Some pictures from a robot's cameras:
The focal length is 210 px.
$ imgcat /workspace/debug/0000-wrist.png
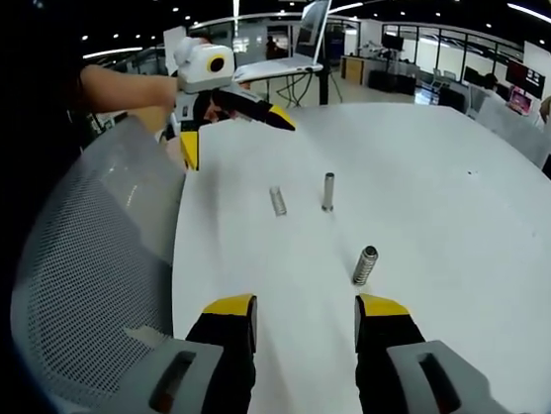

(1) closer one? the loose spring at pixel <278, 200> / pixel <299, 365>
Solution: pixel <299, 365>
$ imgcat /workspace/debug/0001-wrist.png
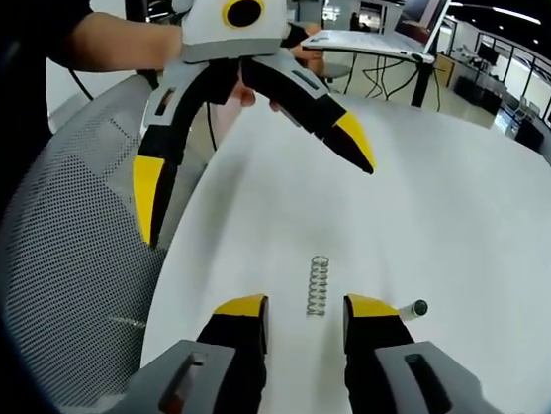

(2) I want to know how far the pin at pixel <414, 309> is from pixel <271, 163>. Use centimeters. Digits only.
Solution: 23.6
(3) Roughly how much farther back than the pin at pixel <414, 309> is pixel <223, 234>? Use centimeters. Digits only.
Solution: 11.7
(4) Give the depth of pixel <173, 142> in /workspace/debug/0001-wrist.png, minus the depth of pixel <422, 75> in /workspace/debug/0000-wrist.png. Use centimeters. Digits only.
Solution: -350.2
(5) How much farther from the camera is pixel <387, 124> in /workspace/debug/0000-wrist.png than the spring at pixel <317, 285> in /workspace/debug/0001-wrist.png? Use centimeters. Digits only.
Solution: 34.5
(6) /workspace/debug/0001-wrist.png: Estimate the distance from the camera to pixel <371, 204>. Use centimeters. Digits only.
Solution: 22.1
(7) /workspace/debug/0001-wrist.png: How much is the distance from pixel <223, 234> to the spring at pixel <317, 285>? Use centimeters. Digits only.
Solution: 10.8
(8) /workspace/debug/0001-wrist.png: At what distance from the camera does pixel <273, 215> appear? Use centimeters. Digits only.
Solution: 22.3
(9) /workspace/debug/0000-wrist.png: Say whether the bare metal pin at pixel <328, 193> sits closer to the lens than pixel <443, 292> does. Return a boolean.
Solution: false
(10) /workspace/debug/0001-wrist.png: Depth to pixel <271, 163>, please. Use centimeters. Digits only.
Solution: 27.8
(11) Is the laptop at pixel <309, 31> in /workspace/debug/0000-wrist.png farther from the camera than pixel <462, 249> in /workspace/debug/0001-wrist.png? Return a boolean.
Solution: true
